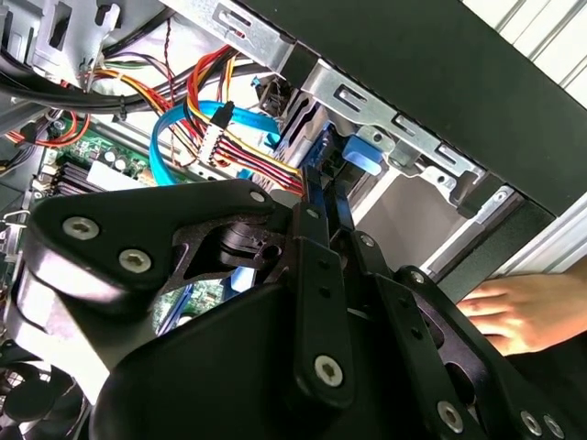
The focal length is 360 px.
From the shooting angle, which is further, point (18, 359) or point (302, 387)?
point (18, 359)

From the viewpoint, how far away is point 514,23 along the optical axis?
0.271 metres

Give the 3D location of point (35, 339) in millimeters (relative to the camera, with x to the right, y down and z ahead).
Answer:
(-53, 25, 74)

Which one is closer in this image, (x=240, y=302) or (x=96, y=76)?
(x=240, y=302)

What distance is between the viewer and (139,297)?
6.8 centimetres

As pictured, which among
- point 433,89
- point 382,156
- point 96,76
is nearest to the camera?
point 433,89

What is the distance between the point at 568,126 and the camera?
0.133m

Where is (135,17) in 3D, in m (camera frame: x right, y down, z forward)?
(-0.113, -0.144, 0.257)

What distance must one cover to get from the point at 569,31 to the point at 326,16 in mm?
272

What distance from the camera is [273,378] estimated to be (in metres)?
0.067

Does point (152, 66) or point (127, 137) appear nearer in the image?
point (152, 66)

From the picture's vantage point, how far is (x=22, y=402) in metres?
0.313

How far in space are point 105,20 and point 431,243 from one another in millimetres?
223

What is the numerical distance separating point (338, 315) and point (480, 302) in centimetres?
37.9

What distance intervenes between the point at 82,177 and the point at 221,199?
255mm

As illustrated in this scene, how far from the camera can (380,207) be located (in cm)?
28.1

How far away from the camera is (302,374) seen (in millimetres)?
62

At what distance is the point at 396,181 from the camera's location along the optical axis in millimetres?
275

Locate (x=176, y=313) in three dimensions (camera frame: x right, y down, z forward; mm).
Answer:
(-126, 104, 395)

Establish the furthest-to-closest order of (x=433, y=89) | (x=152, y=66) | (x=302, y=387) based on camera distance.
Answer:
1. (x=152, y=66)
2. (x=433, y=89)
3. (x=302, y=387)

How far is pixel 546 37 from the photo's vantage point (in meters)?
0.277

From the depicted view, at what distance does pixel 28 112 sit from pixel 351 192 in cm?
21.8

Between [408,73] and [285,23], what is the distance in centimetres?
4.4
